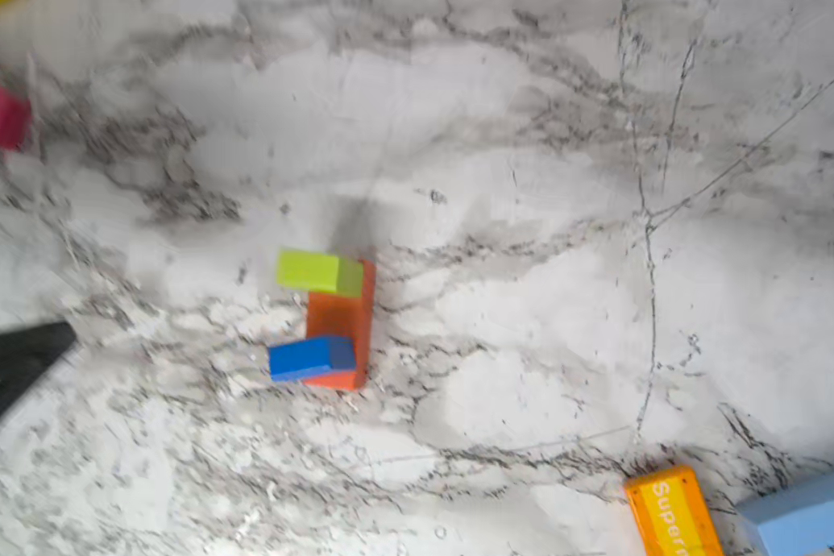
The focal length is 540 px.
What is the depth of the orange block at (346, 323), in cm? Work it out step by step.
True span ≈ 3.2 cm
Opposite edges: (306, 320), (370, 326)
Span in the image = √((370 - 306)² + (326 - 320)²) = 64 px
Depth = focal length × true span / span in the image = 540 × 3.2 / 64 = 27.0 cm
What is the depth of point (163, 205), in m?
0.316
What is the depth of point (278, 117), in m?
0.299
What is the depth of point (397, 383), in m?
0.272
